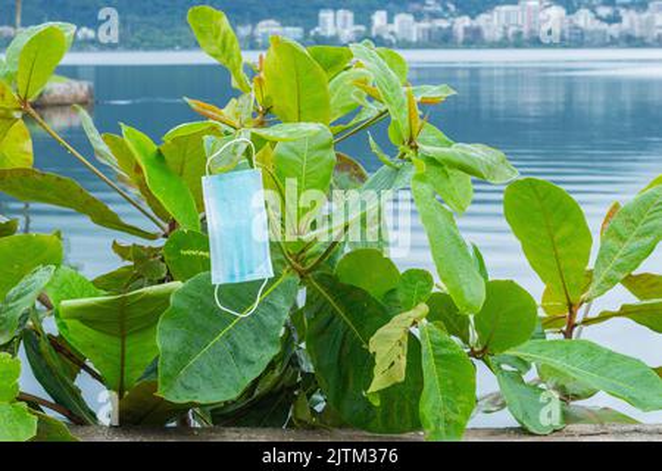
How much deeper does the plant stem at (90,165) sit in the image than the blue surgical face mask at (237,228)?
Options: 0.77 metres | 0.37 metres | 1.10 metres | 0.54 metres
0.54 metres
Length of the straight line joining the plant stem at (90,165) and the blue surgical face mask at (237,228)?
Options: 0.32 metres | 0.62 metres
0.62 metres
Compute the norm of the vector from the large green leaf at (350,351) to point (356,262).
Options: 0.26 metres | 0.16 metres
0.16 metres
how far between point (517,323) and point (137,259)
Options: 0.49 metres | 0.76 metres | 0.32 metres
0.76 metres
